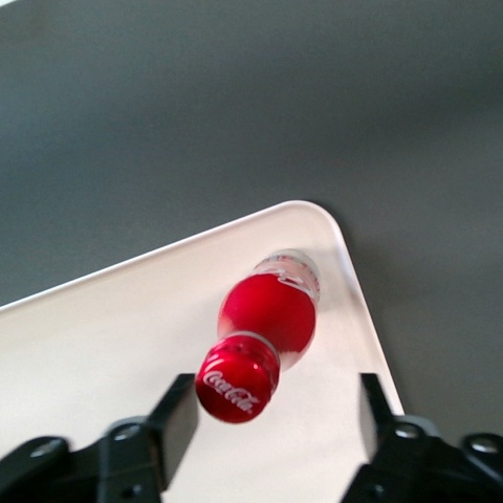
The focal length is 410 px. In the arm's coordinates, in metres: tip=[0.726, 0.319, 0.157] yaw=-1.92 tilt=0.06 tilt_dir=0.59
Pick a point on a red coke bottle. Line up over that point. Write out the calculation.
Red coke bottle: at (270, 311)
Spot straight below the gripper: (272, 390)
Offset right in the image ≈ -0.004 m
Offset up in the image ≈ 0.024 m
Image right, in the arm's axes = (cos(yaw), sin(yaw)) = (cos(-1.92), sin(-1.92)) = (-0.342, -0.940)
Image up, in the arm's axes = (-sin(yaw), cos(yaw)) = (0.940, -0.342)
Move = offset right · image right + offset up · image up = -0.004 · (-0.342, -0.940) + 0.024 · (0.940, -0.342) = (0.024, -0.004) m
Target = tip + move = (0.726, 0.319) + (0.024, -0.004) = (0.750, 0.315) m
Length of the move = √(0.024² + (-0.004)²) = 0.024 m
Lined up to begin with (within 0.02 m)? 0.024 ≥ 0.02, so no
